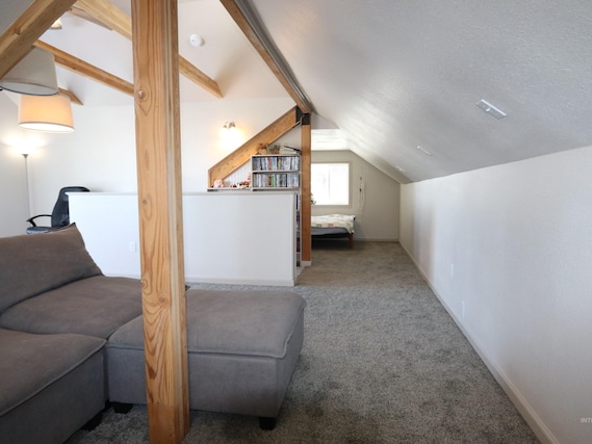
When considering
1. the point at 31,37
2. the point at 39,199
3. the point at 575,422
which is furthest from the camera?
the point at 39,199

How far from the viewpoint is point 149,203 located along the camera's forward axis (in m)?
1.44

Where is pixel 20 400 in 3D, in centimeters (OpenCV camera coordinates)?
(-94, 61, 117)

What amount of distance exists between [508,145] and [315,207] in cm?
620

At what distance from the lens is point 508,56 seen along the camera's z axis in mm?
1069

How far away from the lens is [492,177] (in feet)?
6.98

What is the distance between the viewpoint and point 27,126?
2.60 m

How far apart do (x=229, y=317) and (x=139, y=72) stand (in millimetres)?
1189

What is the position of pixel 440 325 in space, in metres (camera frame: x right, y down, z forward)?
(1.18, 0.85, 2.75)

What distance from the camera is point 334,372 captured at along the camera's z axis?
2042mm

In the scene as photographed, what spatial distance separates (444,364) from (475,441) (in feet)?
2.25

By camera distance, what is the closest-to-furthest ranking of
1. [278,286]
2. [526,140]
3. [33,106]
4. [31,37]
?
[526,140] < [31,37] < [33,106] < [278,286]

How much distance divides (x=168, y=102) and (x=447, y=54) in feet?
3.73

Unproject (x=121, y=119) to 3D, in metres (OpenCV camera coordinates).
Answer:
(-3.14, -1.85, 6.14)

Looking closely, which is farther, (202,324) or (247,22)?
(247,22)

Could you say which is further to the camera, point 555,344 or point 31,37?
point 31,37

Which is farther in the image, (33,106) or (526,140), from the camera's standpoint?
(33,106)

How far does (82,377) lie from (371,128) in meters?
3.17

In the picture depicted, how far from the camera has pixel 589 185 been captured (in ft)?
3.92

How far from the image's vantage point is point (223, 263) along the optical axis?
4.09 meters

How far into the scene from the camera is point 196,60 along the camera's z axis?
497 cm

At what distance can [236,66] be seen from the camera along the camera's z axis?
5.04 m

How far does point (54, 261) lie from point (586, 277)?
2798 millimetres
